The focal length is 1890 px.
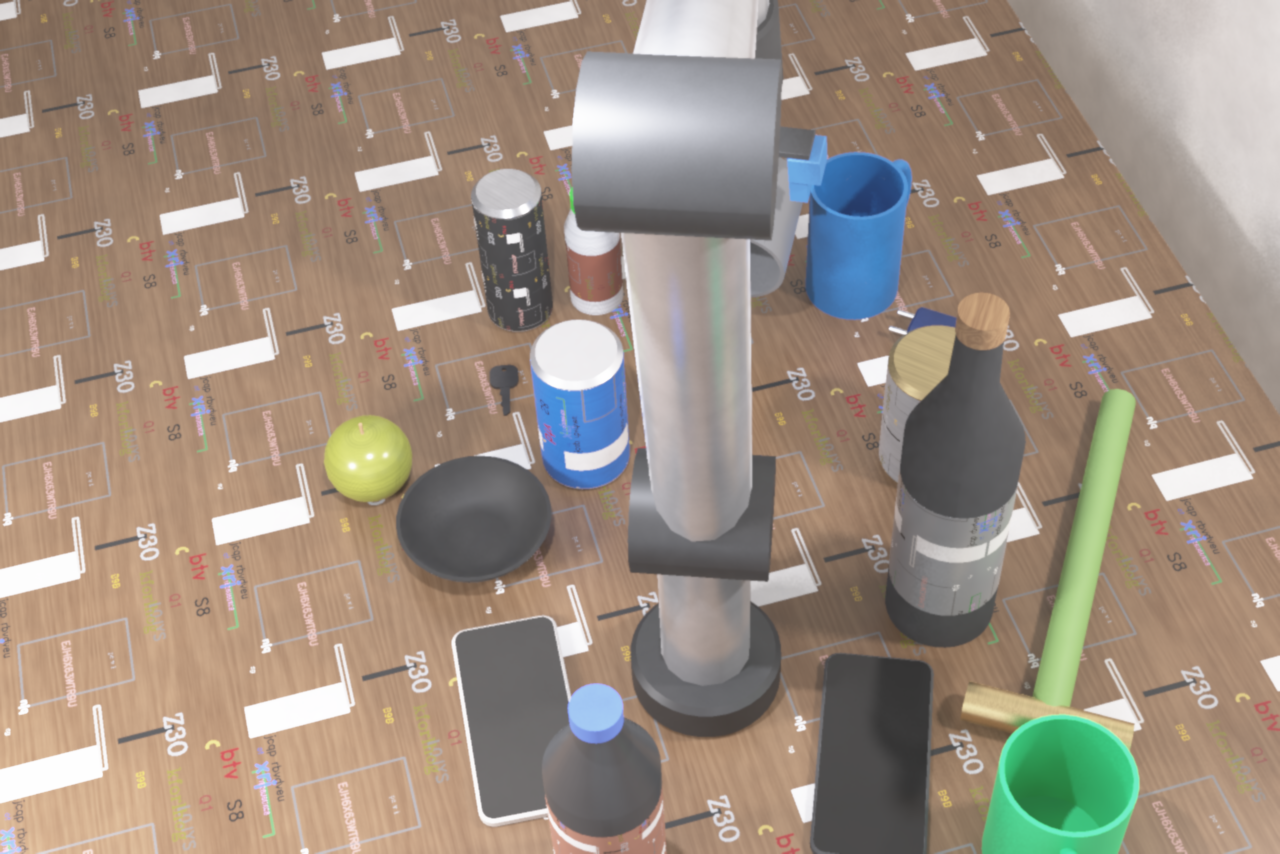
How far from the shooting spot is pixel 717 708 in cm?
124.4

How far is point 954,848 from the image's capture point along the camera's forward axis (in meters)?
1.21

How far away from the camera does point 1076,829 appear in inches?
47.72

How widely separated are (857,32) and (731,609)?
732 millimetres

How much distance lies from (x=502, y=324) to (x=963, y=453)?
475 mm

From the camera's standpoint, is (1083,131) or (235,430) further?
(1083,131)

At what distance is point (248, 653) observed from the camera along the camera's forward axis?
1325mm

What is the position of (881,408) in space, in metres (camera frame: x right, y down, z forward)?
(0.185, -0.014, 1.446)

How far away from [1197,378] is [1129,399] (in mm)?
77

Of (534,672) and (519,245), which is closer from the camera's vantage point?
(534,672)

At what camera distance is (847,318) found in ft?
4.94

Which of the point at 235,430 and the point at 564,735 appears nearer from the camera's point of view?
the point at 564,735

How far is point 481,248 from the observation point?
4.754 ft

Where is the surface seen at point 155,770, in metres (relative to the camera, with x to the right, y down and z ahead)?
(-0.326, 0.231, 1.268)

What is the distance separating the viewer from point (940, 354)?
4.372 ft

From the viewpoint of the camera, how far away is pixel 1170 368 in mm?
1461

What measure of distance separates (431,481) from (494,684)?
174 millimetres
